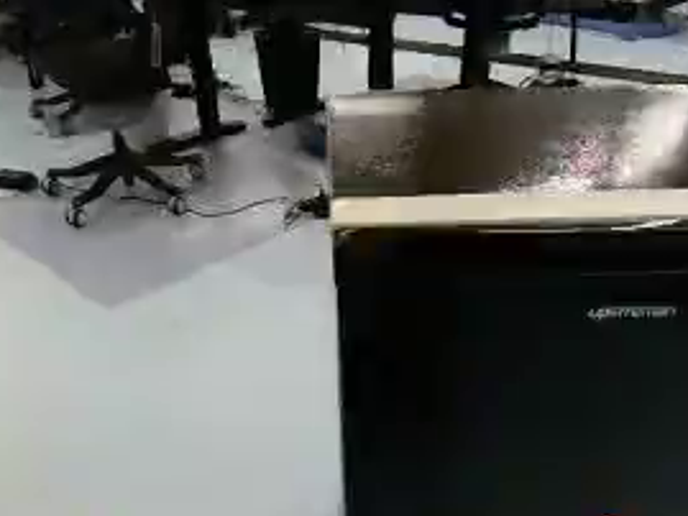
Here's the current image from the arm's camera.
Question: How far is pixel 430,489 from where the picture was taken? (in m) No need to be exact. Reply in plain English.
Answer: 0.6 meters or so.

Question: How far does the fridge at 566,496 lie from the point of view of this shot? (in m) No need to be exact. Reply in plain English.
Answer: 0.6 meters, roughly.

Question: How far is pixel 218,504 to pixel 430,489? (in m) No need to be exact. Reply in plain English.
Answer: It comes to 0.8 meters.

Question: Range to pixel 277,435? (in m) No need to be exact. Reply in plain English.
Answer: Its depth is about 1.4 meters.

